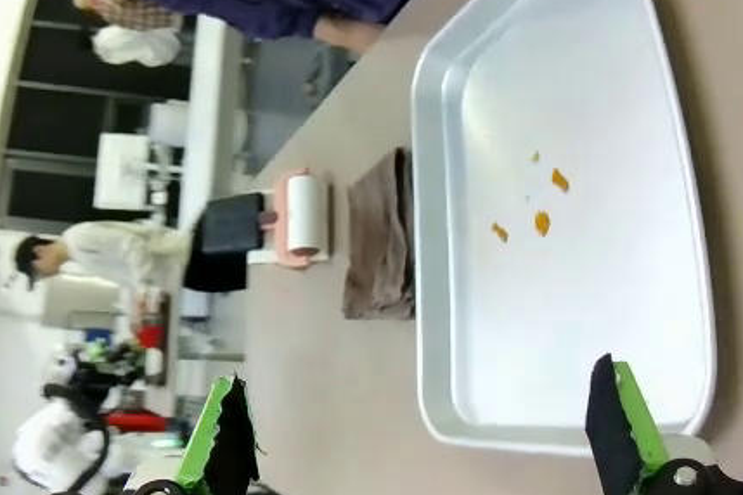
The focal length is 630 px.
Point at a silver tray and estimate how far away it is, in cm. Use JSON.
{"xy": [548, 77], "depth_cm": 43.3}
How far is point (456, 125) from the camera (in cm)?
55.9
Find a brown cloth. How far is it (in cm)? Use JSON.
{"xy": [378, 293], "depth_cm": 65.1}
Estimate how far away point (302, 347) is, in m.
0.905
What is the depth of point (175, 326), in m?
2.449
